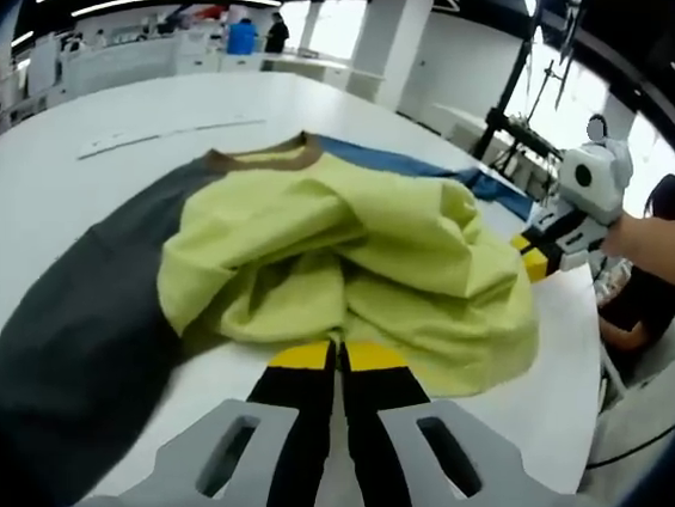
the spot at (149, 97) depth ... 35 cm.
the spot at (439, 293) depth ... 14 cm.
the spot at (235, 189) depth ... 17 cm.
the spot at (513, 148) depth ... 126 cm.
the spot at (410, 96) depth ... 398 cm.
